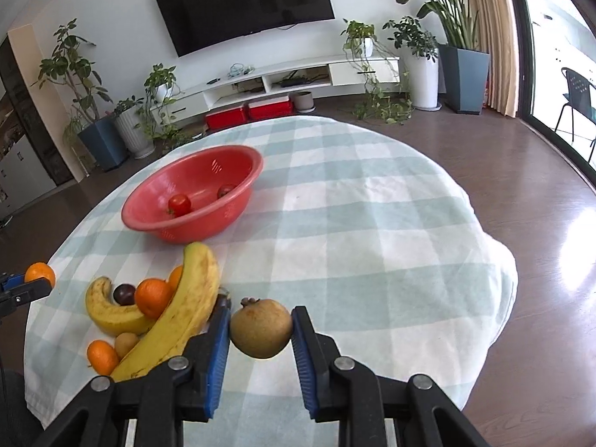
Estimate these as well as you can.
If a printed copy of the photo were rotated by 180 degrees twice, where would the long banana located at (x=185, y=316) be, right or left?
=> left
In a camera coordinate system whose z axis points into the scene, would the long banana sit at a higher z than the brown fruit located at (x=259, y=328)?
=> yes
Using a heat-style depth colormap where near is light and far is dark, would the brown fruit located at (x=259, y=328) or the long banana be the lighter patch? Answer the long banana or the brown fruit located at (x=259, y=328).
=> the brown fruit
